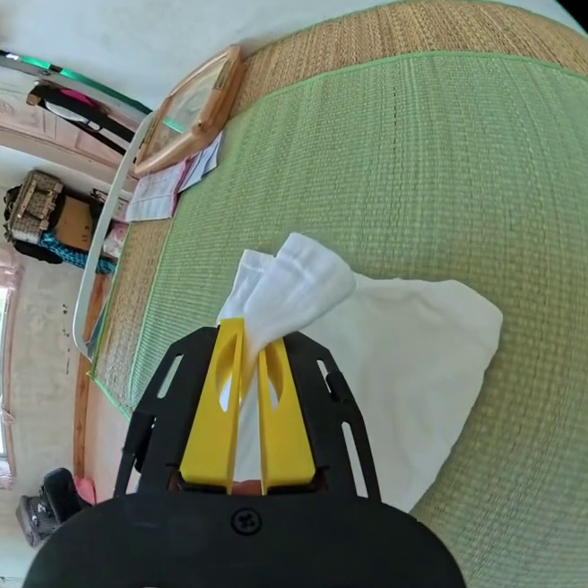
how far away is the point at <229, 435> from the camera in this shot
6.3 centimeters
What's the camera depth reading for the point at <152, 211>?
53.8 centimeters
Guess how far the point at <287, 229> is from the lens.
30.8 centimeters
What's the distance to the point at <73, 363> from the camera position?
176.6 centimeters
